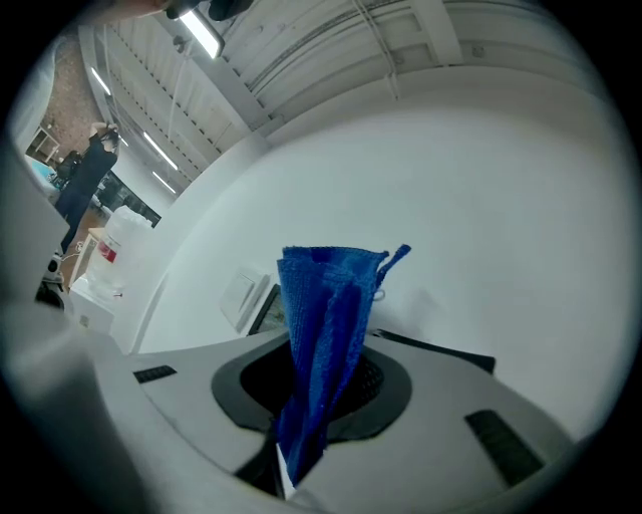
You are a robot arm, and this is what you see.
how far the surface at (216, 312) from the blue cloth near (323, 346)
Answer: 25.7cm
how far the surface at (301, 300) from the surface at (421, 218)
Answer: 14.5cm
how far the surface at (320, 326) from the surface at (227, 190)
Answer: 142.5cm
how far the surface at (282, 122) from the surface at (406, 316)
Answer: 225.2cm
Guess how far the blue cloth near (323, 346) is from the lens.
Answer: 6.8cm
